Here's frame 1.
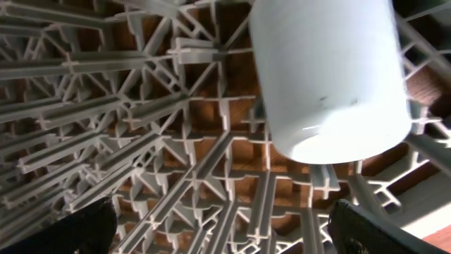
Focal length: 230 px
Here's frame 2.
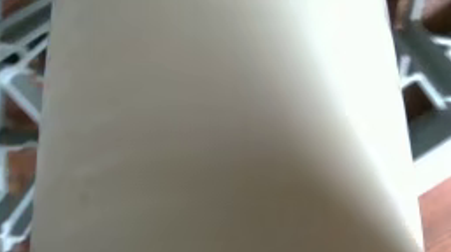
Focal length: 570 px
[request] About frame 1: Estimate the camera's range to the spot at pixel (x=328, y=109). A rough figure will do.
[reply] ~100 mm.
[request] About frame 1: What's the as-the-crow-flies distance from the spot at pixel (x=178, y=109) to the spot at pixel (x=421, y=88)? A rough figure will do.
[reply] ~190 mm.
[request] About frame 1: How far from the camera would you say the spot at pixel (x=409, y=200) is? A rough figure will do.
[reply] ~191 mm.
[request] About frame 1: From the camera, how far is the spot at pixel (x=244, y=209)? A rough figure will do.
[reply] ~231 mm.
